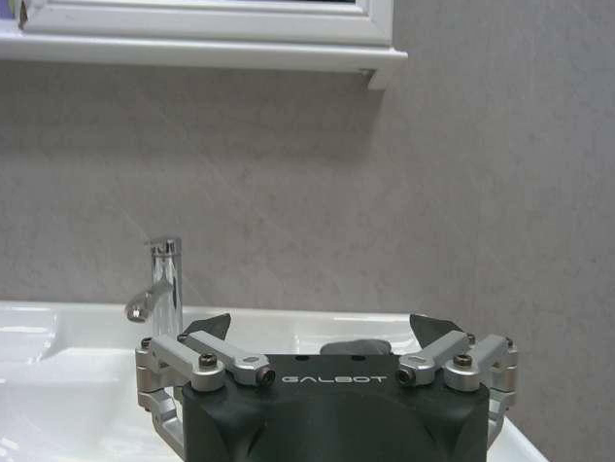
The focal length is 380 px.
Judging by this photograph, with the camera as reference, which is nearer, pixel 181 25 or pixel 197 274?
pixel 181 25

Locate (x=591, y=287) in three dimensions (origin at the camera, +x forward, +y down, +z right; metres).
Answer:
(0.630, 0.094, 0.471)

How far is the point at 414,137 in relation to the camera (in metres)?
0.610

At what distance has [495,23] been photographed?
0.599 metres

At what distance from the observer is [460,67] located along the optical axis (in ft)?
1.979

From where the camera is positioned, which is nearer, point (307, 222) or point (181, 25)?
point (181, 25)

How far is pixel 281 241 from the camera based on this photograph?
2.027 ft

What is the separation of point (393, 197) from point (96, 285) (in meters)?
0.507

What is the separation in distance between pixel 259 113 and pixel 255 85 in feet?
0.146

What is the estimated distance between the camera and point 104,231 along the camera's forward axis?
0.610 m

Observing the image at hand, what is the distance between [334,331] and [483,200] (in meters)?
0.320

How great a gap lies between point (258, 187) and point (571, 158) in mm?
508

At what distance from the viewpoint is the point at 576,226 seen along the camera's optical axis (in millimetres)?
624

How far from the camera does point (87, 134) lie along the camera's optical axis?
1.962ft

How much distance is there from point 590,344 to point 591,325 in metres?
0.033

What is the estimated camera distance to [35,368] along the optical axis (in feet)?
1.745

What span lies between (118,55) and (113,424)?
1.599ft

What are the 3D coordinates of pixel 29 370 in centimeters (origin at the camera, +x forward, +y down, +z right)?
(52.6, 19.7, -39.4)

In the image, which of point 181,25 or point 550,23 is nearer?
point 181,25

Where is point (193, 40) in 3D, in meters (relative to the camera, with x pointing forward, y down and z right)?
(0.488, -0.247, -0.147)

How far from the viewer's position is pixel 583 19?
0.602 meters
